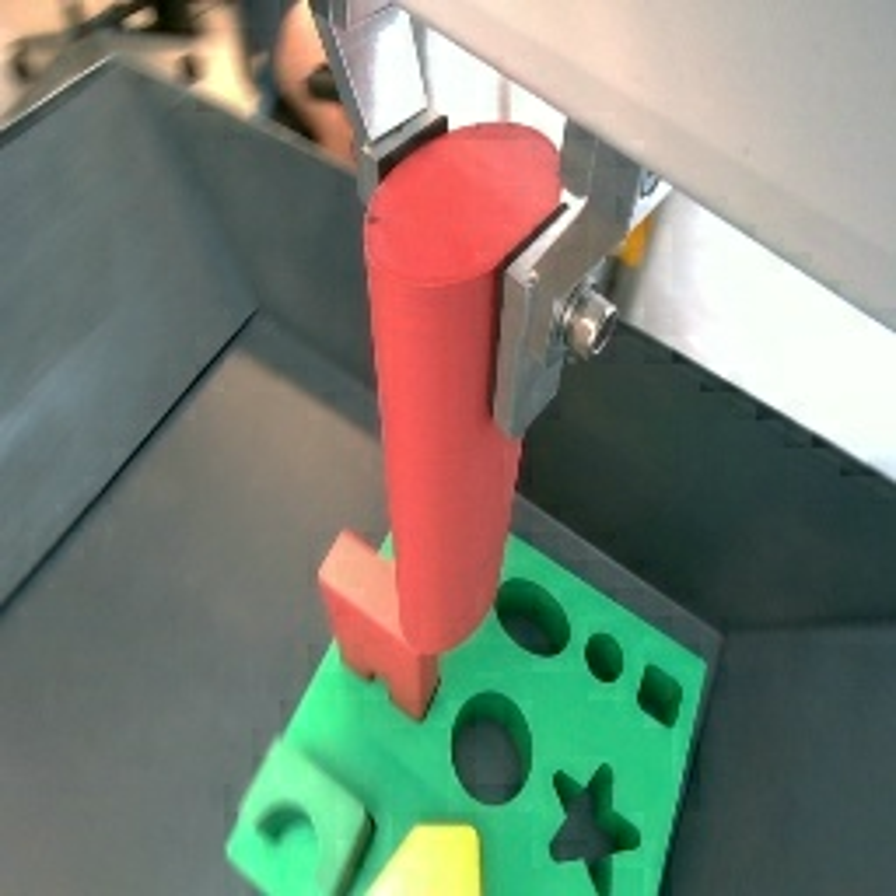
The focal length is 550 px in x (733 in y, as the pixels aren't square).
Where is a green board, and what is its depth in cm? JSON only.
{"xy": [596, 712], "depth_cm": 35.9}
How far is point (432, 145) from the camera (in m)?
0.134
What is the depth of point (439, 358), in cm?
12.3
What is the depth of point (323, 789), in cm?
29.0
